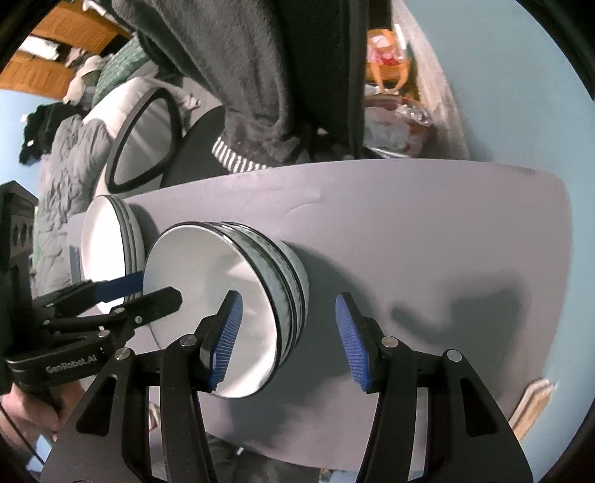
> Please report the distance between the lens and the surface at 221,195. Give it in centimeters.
23.3cm
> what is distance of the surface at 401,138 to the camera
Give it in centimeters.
52.5cm
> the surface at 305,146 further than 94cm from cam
no
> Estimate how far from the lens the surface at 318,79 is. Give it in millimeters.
244mm
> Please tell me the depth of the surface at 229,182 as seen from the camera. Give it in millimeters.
229mm
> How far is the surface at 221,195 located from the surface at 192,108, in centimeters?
114.6cm
